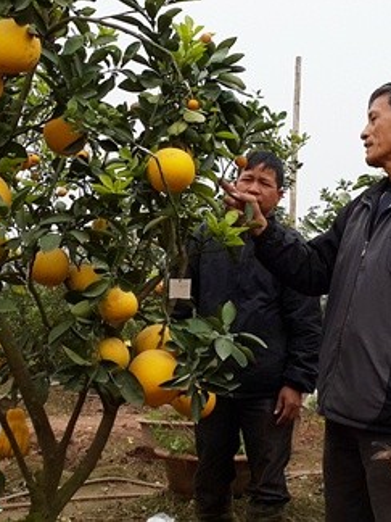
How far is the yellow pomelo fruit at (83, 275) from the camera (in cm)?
204.1
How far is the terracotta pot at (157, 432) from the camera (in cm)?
481.4
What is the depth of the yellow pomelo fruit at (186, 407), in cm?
215.8
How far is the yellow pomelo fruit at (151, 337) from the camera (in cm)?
205.1
